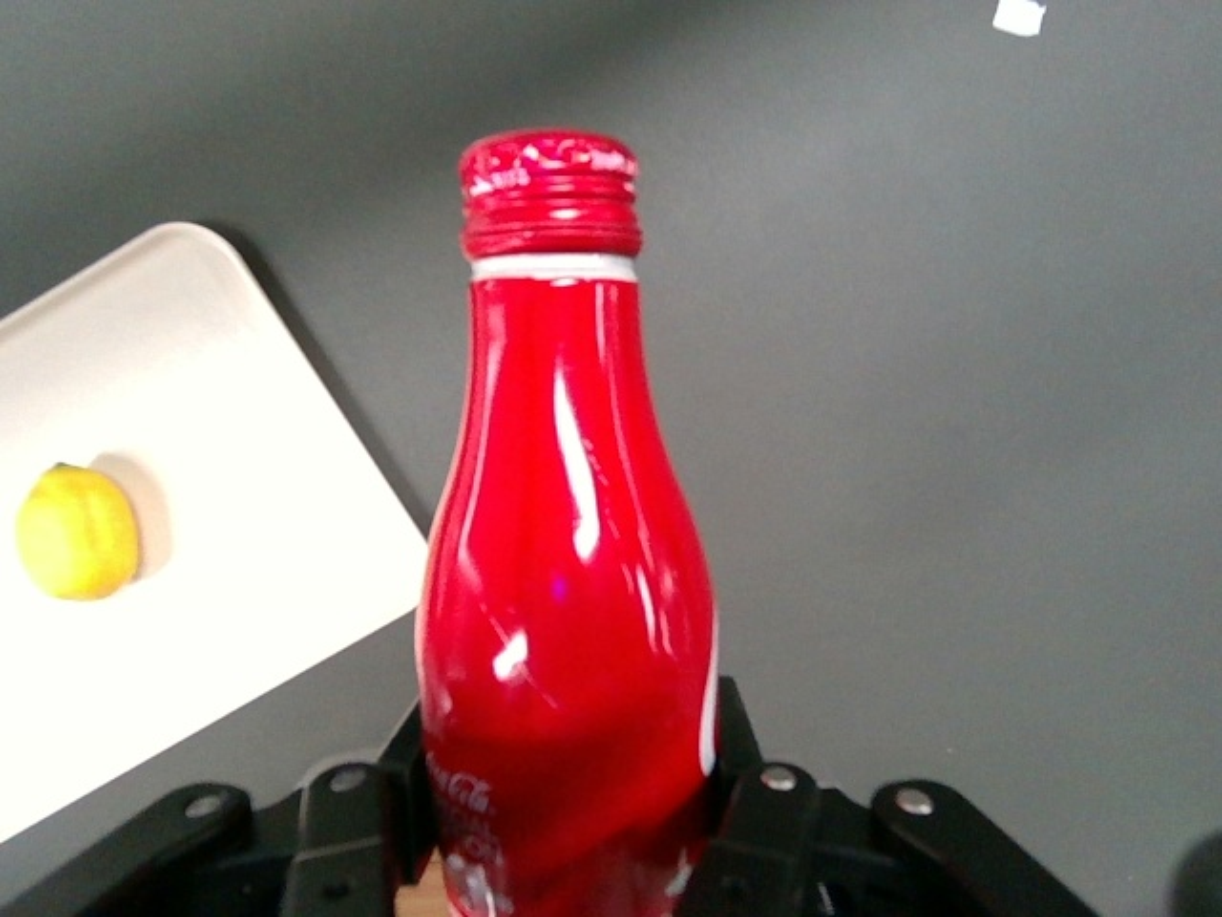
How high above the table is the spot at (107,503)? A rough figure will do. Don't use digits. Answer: three centimetres
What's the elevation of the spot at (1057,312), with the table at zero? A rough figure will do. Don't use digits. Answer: zero centimetres
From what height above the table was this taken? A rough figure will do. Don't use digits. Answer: forty-six centimetres
